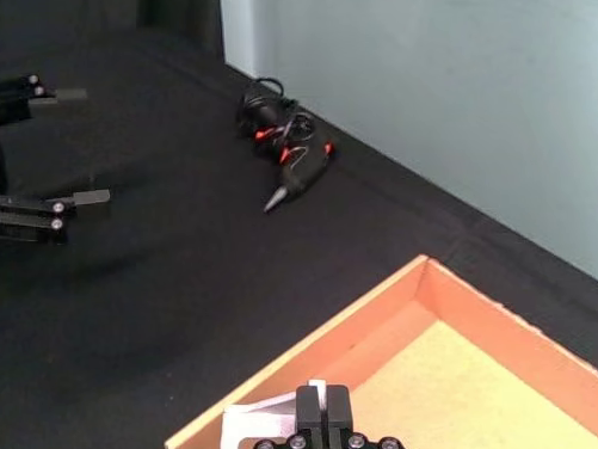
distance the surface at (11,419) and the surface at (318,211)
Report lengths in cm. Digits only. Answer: 26.3
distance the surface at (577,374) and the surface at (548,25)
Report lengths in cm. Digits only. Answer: 46.6
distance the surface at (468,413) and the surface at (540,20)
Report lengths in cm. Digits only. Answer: 50.5
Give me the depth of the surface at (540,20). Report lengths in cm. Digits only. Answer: 57.7
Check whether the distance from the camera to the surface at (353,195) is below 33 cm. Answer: nope
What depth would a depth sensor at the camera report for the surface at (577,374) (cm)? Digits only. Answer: 26.8
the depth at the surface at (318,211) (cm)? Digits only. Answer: 40.6
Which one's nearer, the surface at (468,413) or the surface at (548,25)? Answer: surface at (468,413)
